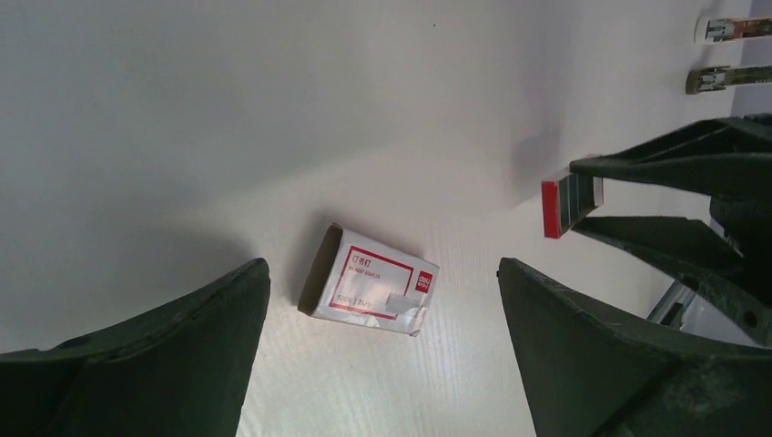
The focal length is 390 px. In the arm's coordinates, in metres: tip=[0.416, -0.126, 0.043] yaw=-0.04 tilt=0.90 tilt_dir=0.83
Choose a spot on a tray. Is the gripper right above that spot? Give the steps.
Tray: at (570, 194)
Going straight down, the gripper lands at: (352, 254)
Error right in the picture: about 0.156 m
Error up in the picture: about 0.010 m
Picture right, in the arm's axes = (cos(yaw), sin(yaw)) = (cos(-0.04), sin(-0.04)) = (0.999, -0.040)
Picture up, in the arm's axes = (-sin(yaw), cos(yaw)) = (0.040, 0.999)
Move = error right * picture right + error up * picture up = 0.156 * (0.999, -0.040) + 0.010 * (0.040, 0.999) = (0.156, 0.004) m
Goal = tip + move = (0.416, -0.126) + (0.156, 0.004) = (0.572, -0.122) m
Distance to move = sqrt(0.156^2 + 0.004^2) = 0.156 m
Lined up (within 0.02 m)? 0.156 >= 0.02, so no
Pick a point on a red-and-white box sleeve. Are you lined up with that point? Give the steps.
Red-and-white box sleeve: at (370, 293)
Going straight down, the gripper lands at: (352, 254)
Error right in the picture: about 0.010 m
Error up in the picture: about -0.022 m
Picture right, in the arm's axes = (cos(yaw), sin(yaw)) = (cos(-0.04), sin(-0.04)) = (0.999, -0.040)
Picture up, in the arm's axes = (-sin(yaw), cos(yaw)) = (0.040, 0.999)
Move = error right * picture right + error up * picture up = 0.010 * (0.999, -0.040) + (-0.022) * (0.040, 0.999) = (0.009, -0.022) m
Goal = tip + move = (0.416, -0.126) + (0.009, -0.022) = (0.425, -0.148) m
Distance to move = sqrt(0.009^2 + (-0.022)^2) = 0.024 m
Lined up (within 0.02 m)? 0.024 >= 0.02, so no
